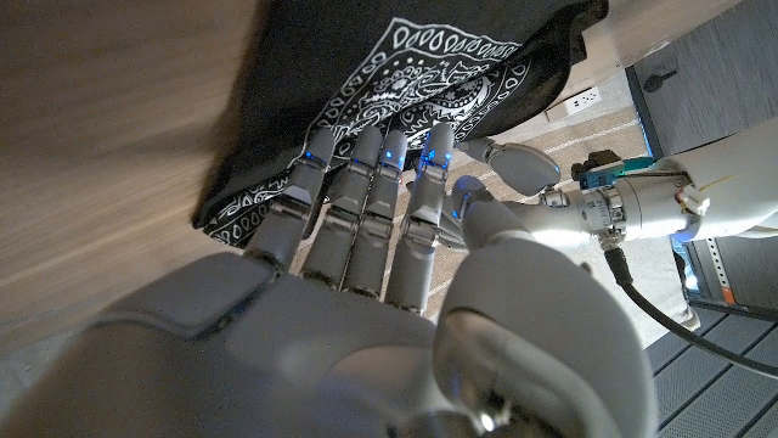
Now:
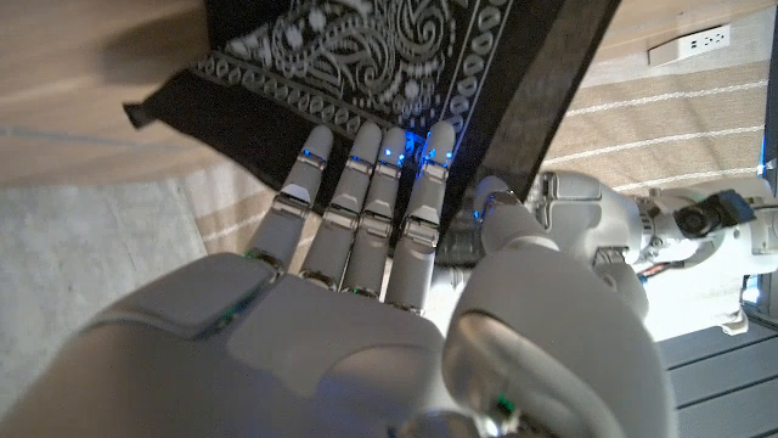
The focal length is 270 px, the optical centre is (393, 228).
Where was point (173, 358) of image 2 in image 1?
on the gripper
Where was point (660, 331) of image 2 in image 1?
hidden
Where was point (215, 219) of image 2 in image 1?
hidden
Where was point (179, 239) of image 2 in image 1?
hidden
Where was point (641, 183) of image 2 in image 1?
hidden
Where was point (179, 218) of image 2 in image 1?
hidden
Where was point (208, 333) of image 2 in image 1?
on the gripper
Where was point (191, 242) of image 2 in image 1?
hidden
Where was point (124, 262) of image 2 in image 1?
out of view
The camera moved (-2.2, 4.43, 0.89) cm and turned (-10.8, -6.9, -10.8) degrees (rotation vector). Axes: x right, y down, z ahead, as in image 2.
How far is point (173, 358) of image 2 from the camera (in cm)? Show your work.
In image 1: it moves with the camera, so can't triangulate
Depth ≈ 5.0 cm
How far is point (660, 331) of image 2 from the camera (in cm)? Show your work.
In image 1: hidden, so can't triangulate
Depth ≈ 81.2 cm
